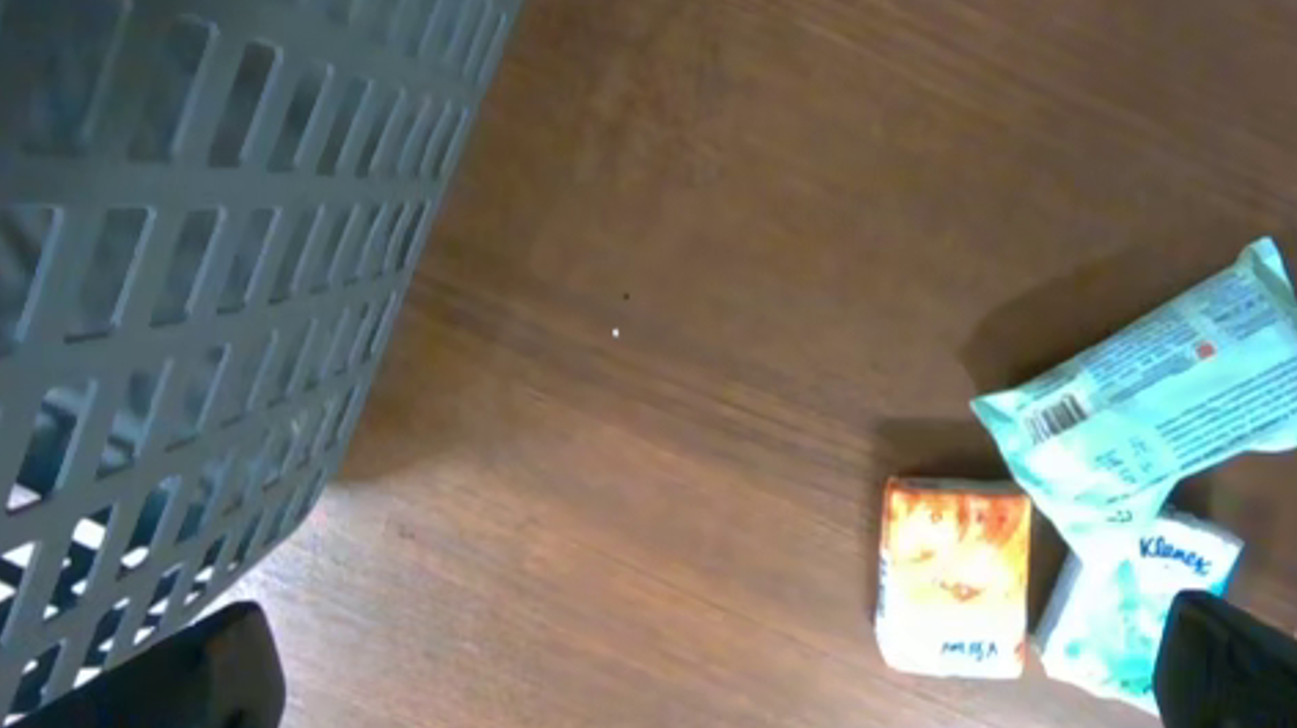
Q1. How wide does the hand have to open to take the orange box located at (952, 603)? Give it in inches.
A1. 2.2 inches, roughly.

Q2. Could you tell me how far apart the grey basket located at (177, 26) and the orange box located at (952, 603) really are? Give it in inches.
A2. It comes to 12.2 inches.

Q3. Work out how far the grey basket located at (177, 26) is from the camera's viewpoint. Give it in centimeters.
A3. Roughly 16.3 centimeters.

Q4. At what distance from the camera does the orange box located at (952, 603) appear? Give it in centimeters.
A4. The orange box located at (952, 603) sits about 34.7 centimeters away.

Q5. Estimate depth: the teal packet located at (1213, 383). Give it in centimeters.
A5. I'd say 32.0 centimeters.

